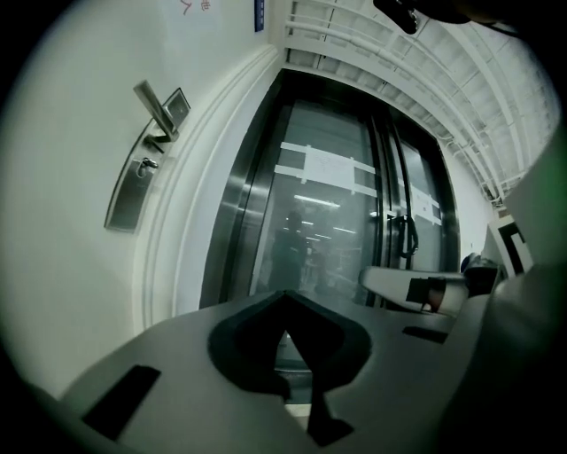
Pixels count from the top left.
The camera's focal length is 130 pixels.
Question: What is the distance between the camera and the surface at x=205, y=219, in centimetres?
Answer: 43.0 centimetres

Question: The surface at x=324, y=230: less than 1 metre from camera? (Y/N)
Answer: Y

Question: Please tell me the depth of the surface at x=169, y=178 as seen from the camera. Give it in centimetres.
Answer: 24.0 centimetres

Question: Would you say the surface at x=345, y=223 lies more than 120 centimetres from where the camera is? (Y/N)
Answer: N

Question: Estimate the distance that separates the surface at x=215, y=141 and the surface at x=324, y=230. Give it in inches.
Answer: 23.9 inches

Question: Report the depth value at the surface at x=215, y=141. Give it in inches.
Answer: 13.7 inches

